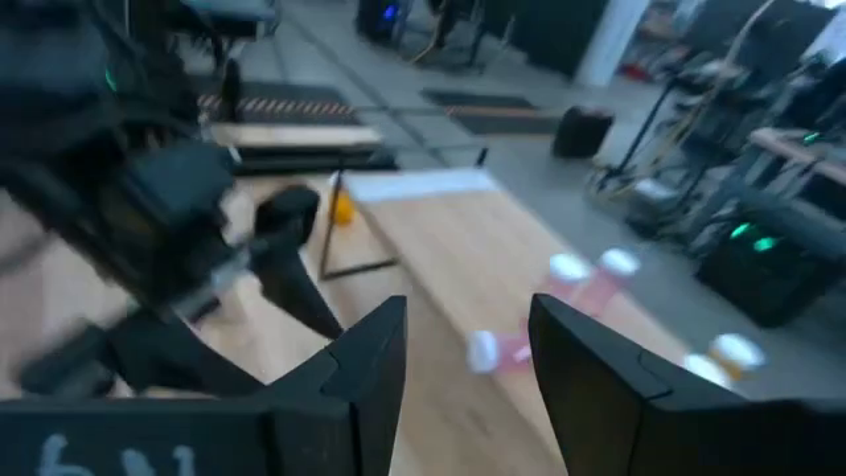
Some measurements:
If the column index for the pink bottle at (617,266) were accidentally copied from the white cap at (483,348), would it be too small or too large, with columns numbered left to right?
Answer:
too small
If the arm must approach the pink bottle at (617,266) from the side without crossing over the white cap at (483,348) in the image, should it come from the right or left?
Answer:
right
